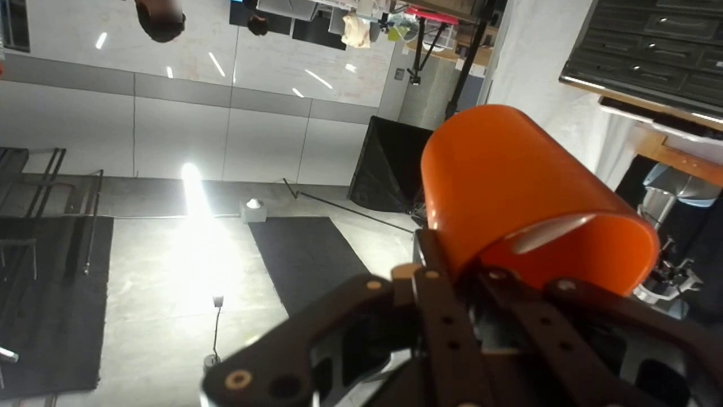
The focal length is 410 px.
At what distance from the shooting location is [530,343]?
0.09 metres

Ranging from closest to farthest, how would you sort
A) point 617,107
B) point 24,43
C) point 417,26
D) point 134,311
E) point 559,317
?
point 559,317, point 617,107, point 417,26, point 134,311, point 24,43

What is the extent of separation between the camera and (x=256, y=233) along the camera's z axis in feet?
16.06

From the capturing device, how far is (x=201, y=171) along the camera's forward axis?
5.63 meters

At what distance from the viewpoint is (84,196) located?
4550 mm

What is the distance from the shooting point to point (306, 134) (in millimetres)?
6014

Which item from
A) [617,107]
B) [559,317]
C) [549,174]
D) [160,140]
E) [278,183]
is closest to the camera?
[559,317]

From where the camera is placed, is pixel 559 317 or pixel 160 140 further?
pixel 160 140

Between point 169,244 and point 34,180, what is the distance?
5.910ft

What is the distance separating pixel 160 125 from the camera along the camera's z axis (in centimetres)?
514.3

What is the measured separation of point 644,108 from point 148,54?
16.288ft

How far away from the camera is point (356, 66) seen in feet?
19.21

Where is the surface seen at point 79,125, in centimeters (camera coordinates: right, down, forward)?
(-328.0, -93.4, 479.3)

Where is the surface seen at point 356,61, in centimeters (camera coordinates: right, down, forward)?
(-10.1, -202.4, 582.0)

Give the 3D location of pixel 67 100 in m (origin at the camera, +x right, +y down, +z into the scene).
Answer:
(-3.307, -1.176, 4.639)

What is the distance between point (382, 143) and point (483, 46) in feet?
5.17

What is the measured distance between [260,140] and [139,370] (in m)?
3.53

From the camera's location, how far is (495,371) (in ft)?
0.29

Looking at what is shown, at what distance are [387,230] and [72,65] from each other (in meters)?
4.20

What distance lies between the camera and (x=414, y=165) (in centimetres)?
170.1

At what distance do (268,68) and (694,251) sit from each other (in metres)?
4.87

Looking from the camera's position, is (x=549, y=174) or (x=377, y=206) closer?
(x=549, y=174)

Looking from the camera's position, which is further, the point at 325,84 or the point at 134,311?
the point at 325,84
